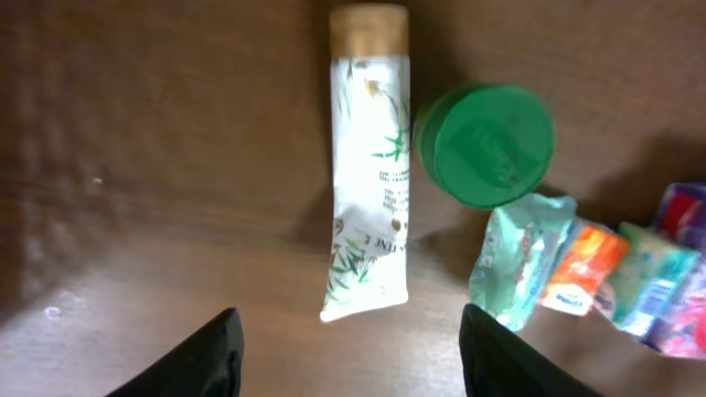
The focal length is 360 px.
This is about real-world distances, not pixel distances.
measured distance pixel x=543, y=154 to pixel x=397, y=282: 125 millimetres.
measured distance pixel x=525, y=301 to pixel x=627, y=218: 128 millimetres.
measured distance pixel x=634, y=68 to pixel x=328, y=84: 228 millimetres.
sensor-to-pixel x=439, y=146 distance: 186 millimetres.
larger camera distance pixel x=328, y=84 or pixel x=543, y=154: Pixel x=328, y=84.
